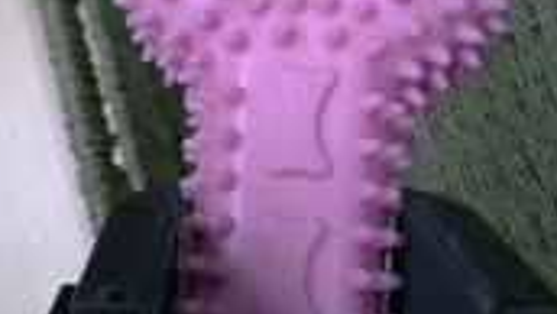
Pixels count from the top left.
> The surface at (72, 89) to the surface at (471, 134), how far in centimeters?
About 16.1 cm
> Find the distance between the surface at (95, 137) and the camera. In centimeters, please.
About 16.7 cm
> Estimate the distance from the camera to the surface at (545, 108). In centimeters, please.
About 27.1 cm
